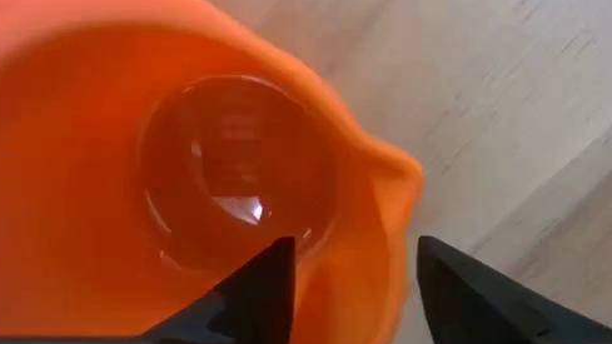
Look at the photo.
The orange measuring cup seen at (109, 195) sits 11.2 centimetres from the camera.
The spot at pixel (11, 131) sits 9.5 centimetres from the camera.
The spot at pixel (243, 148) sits 11.2 centimetres from the camera.
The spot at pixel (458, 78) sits 10.4 centimetres from the camera.
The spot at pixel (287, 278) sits 8.6 centimetres from the camera.
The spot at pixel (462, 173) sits 11.1 centimetres from the camera.
